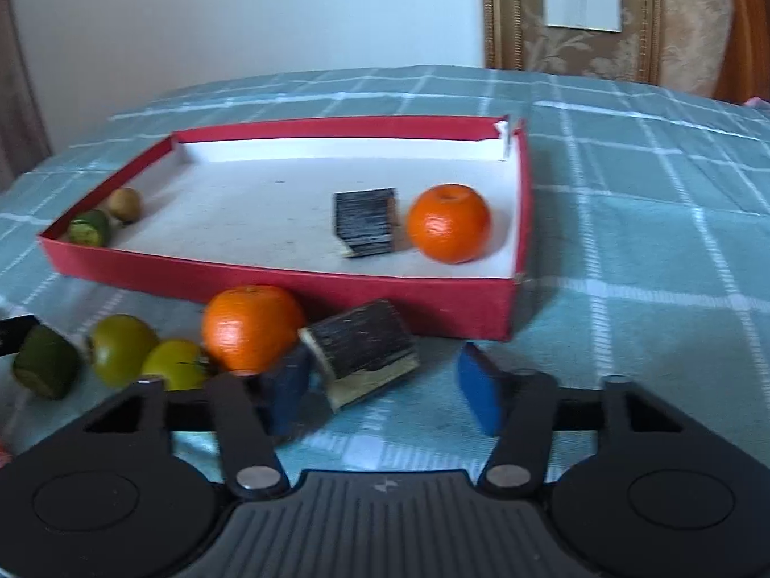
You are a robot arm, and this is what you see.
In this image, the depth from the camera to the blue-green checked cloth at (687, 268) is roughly 19.9cm.
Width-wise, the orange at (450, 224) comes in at 4.3cm.
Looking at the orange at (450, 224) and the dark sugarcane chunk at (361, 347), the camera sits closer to the dark sugarcane chunk.
